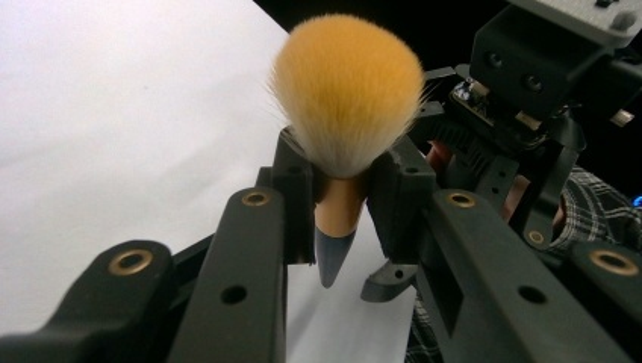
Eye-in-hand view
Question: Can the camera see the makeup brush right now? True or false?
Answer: true

